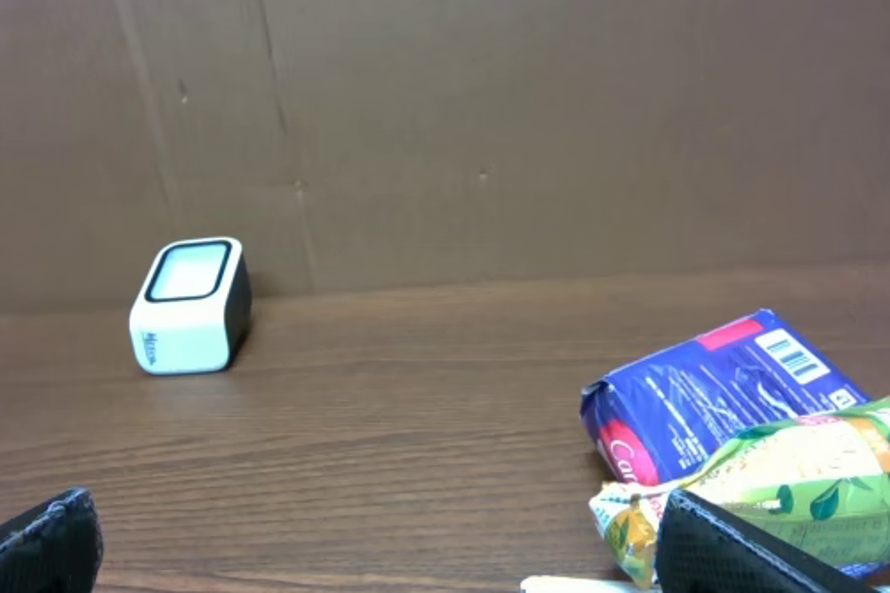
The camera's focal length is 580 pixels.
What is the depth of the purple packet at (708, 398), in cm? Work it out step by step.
Real size: about 12.5 cm
Opposite edges: (596, 444), (820, 353)
Size in the image = sqrt((820 - 596)^2 + (444 - 353)^2) = 242 px
Distance = focal length * real size / size in the image = 580 * 12.5 / 242 = 30.0 cm
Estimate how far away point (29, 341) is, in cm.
63.3
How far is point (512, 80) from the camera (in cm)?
54.4
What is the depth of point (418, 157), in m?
0.586
